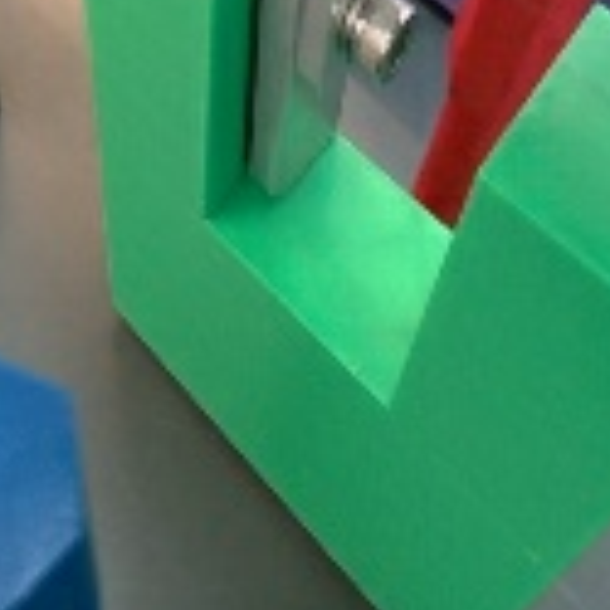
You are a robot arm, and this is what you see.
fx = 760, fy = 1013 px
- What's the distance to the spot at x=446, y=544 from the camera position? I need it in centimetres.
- around 14.9 cm
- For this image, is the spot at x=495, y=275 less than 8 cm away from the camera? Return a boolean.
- false
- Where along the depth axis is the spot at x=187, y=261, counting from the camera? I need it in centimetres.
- around 15.8 cm
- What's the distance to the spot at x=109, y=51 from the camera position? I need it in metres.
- around 0.137 m
